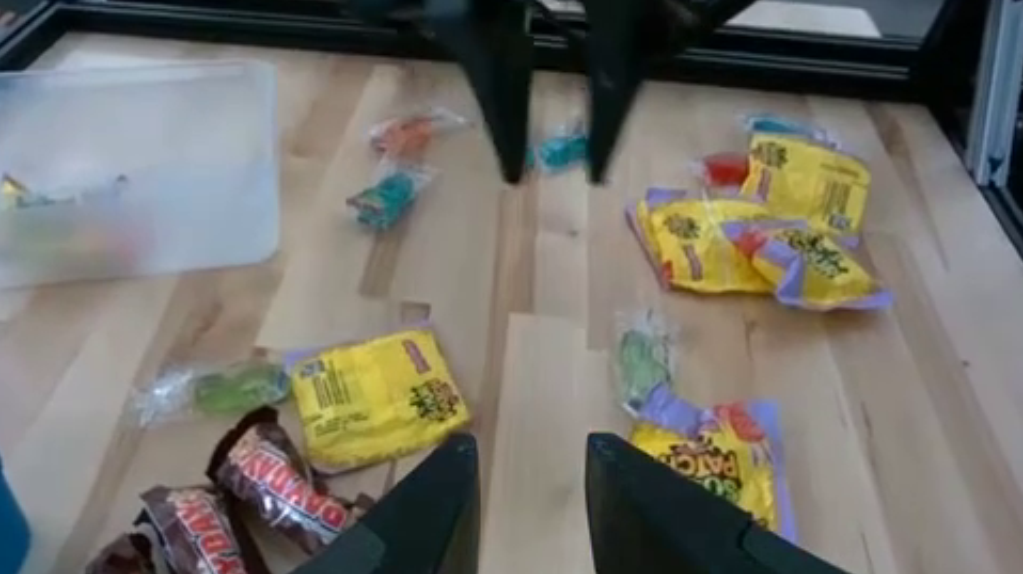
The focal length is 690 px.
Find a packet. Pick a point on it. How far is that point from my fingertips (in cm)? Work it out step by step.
Where the fingertips would meet: pixel (535, 462), depth ≈ 11.0 cm
Packet: pixel (376, 395), depth ≈ 33.4 cm
Forward = object depth - fingertip depth = 33.4 - 11.0 = 22.4 cm
Right of the fingertips ≈ -5.6 cm
Down from the fingertips ≈ 0.7 cm
Straight-line distance = sqrt(forward^2 + right^2 + down^2) = sqrt(22.4^2 + (-5.6)^2 + 0.7^2) = 23.1 cm
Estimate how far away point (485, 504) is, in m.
0.308
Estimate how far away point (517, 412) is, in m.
0.341
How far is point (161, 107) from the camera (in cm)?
44.5
